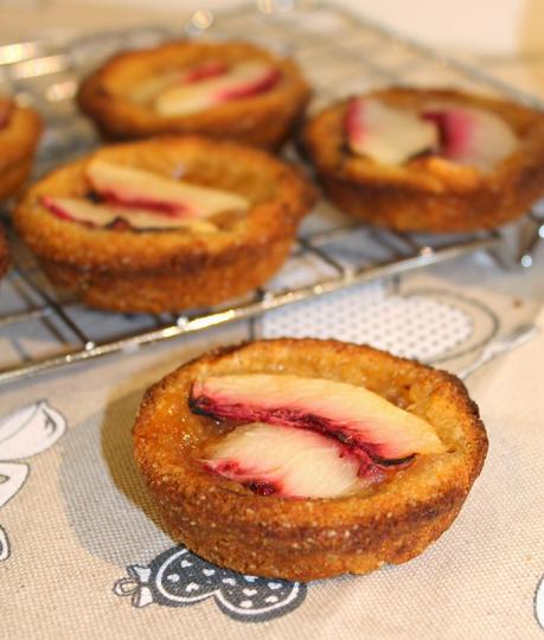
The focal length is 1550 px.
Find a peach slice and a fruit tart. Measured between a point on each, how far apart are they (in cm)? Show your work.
Peach slice: pixel (320, 413), depth ≈ 37.6 cm
Fruit tart: pixel (308, 455), depth ≈ 36.5 cm
Difference across the image ≈ 1.0 cm
Depth difference = 37.6 - 36.5 = 1.1 cm
Distance = √(difference across the image² + depth difference²) = √(1.0² + 1.1²) = 1.5 cm
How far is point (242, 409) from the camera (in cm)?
38.1
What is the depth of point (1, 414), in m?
0.425
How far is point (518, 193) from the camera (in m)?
0.489
